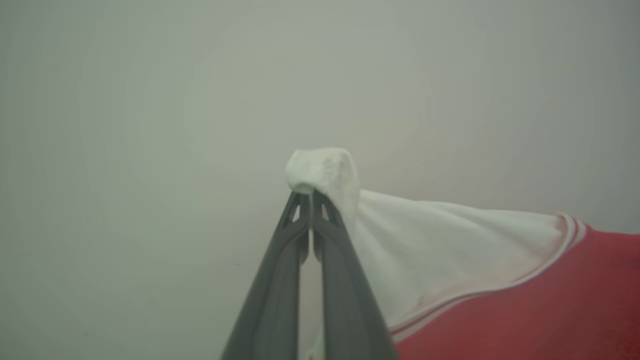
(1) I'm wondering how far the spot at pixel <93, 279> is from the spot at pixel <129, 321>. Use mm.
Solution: 86 millimetres
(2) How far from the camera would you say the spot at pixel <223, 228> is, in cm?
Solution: 30.7 centimetres
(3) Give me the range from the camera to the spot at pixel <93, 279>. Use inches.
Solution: 13.0 inches
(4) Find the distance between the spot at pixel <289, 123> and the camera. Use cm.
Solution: 28.9 centimetres
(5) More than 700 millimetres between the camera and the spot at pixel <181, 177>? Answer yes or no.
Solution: no
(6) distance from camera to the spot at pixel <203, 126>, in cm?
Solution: 27.2 centimetres
